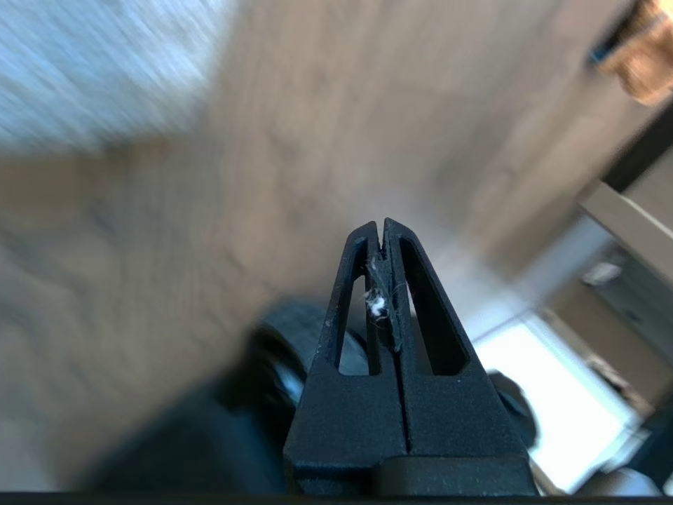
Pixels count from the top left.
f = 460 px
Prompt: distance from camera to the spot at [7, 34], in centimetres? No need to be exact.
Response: 15 centimetres

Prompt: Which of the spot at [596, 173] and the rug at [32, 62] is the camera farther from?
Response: the spot at [596, 173]

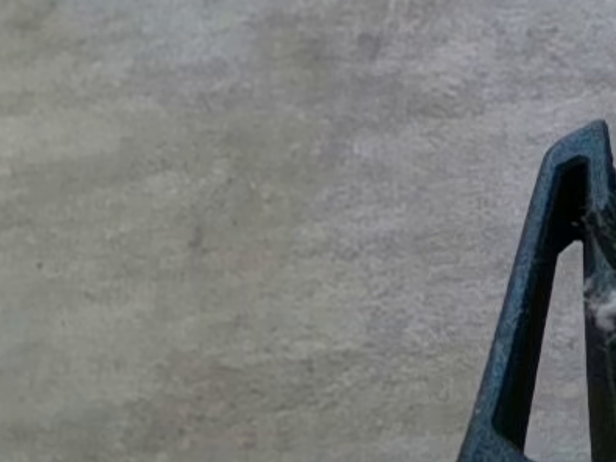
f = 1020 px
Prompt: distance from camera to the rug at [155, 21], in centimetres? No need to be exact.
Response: 92 centimetres

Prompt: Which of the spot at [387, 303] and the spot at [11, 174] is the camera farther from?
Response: the spot at [11, 174]

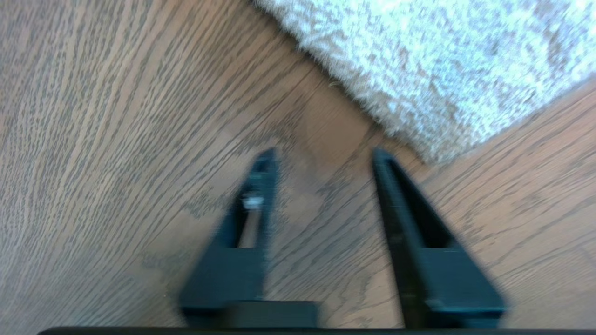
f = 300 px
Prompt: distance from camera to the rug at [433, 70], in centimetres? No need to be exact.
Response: 15 centimetres

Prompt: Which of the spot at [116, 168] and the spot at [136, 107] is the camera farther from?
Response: the spot at [116, 168]

